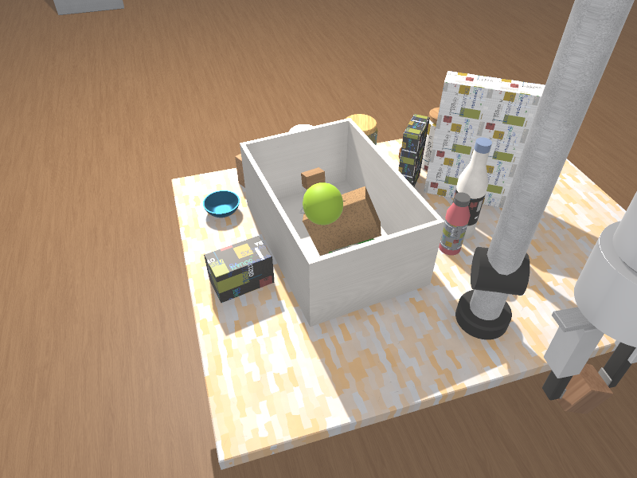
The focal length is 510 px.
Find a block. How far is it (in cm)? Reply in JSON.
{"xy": [312, 178], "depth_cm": 103.3}
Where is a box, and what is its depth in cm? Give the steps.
Pixel: (240, 268)
Edges: (232, 245), (249, 292)
Apparent span = √((249 − 232)² + (292 − 245)²) = 50 px
True span ≈ 9.8 cm
Depth = focal length × true span ÷ apparent span = 510 × 9.8 ÷ 50 = 100.0 cm
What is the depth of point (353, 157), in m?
1.173
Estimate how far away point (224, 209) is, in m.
1.175
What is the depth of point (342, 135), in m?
1.161
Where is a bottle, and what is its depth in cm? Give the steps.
Pixel: (475, 182)
Edges: (457, 183), (486, 191)
Apparent span = √((486 − 457)² + (191 − 183)²) = 30 px
True span ≈ 5.9 cm
Depth = focal length × true span ÷ apparent span = 510 × 5.9 ÷ 30 = 100.3 cm
